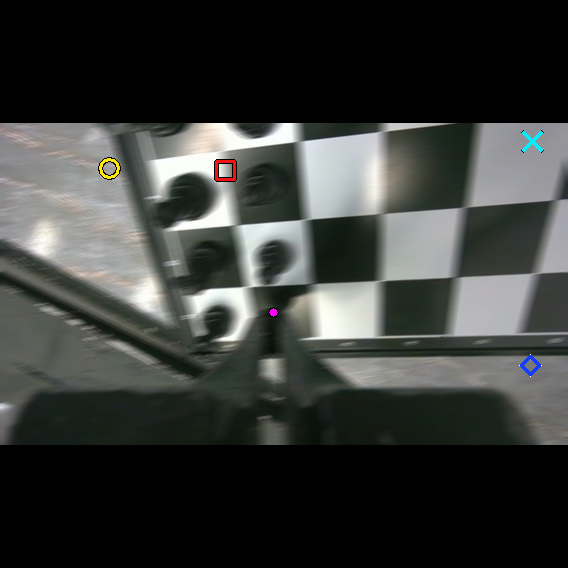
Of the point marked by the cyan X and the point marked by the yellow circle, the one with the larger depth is the point marked by the yellow circle.
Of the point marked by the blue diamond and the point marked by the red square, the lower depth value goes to the point marked by the red square.
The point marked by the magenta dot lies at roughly 0.16 m from the camera.
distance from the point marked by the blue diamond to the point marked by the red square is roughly 0.19 m
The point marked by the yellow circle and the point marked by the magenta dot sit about 0.11 m from each other.
